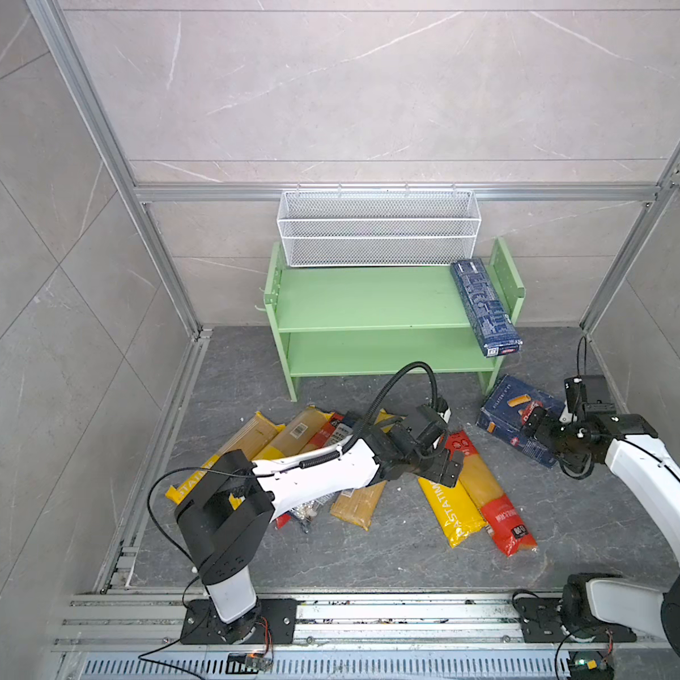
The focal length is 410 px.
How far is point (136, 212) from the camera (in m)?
0.942
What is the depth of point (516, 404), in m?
0.987
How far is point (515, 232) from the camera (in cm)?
103.4
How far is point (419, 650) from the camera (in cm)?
72.6
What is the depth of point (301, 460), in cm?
52.6
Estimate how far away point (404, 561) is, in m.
0.821
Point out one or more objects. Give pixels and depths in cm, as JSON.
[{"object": "white wire mesh basket", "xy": [373, 233], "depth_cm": 101.9}]
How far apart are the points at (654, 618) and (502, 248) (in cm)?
67.7
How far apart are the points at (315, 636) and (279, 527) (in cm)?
20.4
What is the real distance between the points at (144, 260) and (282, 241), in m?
0.401
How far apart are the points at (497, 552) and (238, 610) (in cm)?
49.6
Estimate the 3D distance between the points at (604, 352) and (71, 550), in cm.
137.4
